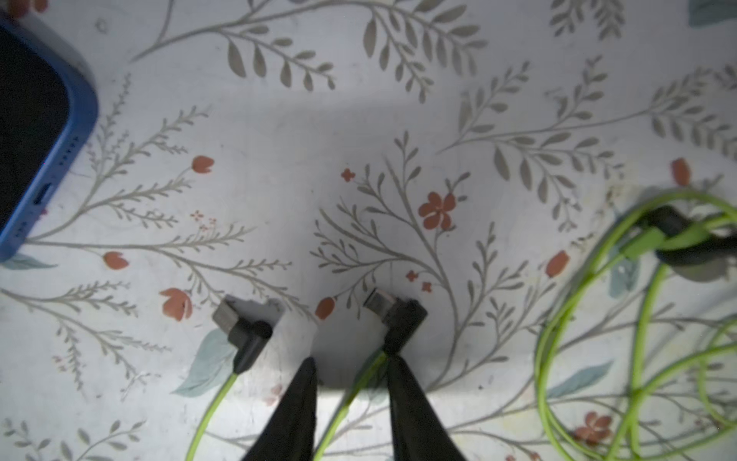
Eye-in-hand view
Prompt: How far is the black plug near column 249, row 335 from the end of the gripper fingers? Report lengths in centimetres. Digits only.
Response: 4.1

